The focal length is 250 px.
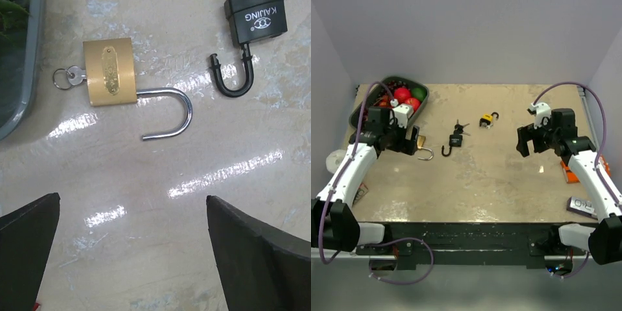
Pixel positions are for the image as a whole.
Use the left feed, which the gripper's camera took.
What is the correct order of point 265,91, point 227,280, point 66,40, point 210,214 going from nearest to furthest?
point 227,280, point 210,214, point 66,40, point 265,91

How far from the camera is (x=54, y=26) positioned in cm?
26.4

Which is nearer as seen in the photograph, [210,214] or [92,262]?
[210,214]

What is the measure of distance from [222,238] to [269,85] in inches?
9.13

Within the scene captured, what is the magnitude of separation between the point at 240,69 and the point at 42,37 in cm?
21.9

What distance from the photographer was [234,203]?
1.001 ft

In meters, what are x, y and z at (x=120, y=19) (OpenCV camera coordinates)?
(-0.038, -0.146, 0.269)

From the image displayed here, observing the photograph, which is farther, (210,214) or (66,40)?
(66,40)

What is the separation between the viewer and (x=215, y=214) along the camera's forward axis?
130 millimetres

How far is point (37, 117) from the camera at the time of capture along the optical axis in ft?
0.897

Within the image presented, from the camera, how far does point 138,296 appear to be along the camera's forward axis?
1.012 feet

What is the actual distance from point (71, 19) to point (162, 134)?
0.157m

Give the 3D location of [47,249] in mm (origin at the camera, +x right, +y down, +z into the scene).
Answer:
(-55, 48, 126)

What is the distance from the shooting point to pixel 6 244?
8.7 cm

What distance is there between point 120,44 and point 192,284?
29.1 cm

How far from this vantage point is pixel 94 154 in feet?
0.931

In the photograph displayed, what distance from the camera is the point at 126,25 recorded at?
27.1 centimetres
